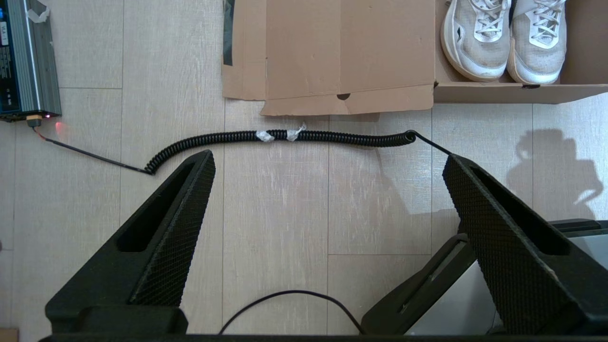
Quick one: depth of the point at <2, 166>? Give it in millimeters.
619 mm
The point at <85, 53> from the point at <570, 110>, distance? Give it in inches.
39.0 in
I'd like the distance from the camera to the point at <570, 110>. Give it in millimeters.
614 mm
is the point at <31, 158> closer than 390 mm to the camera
no
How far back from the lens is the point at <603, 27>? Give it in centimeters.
54.4 cm
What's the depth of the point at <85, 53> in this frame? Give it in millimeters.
618 mm
